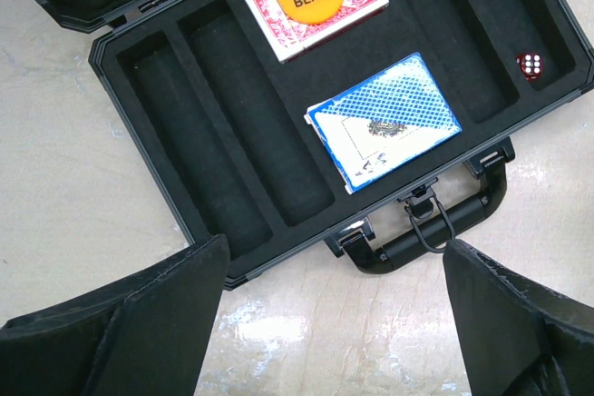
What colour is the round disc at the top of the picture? Orange-yellow
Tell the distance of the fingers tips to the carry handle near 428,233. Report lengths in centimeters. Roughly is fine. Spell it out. eighteen centimetres
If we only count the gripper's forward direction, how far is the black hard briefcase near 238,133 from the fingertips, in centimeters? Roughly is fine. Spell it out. fourteen centimetres
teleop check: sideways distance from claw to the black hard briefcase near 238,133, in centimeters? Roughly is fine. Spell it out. eight centimetres left
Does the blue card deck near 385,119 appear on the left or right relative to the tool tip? right
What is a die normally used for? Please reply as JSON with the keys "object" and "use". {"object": "die", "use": "rolling to get a random number in games"}
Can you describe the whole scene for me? An open black case with long foam slots lies on a pale, shiny surface, seen from above. It holds a blue-and-white pack, a red-and-white pack with a round orange-yellow disc on it, and a small red die, while most of the slots are empty. Two dark gripper fingers reach in from the bottom corners.
